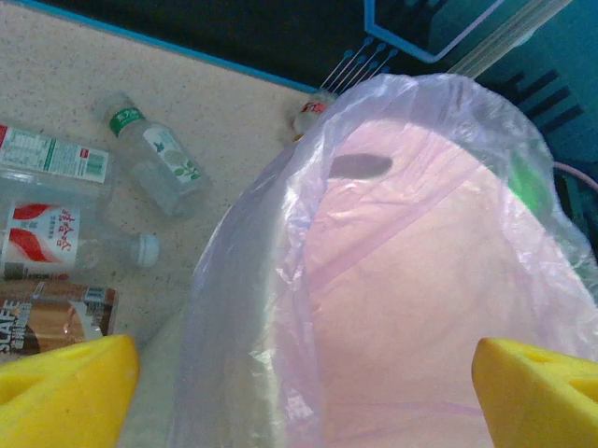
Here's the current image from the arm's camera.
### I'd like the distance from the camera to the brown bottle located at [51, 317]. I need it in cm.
27.1 centimeters or so.

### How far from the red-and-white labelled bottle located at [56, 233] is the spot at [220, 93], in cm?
My estimate is 35.8 centimeters.

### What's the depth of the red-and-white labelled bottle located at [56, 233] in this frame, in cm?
Somewhere near 29.3 centimeters.

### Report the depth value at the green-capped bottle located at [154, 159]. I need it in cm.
That's 38.7 centimeters.

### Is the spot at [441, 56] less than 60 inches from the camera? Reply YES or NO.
YES.

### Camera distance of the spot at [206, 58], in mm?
Roughly 594 millimeters from the viewpoint.

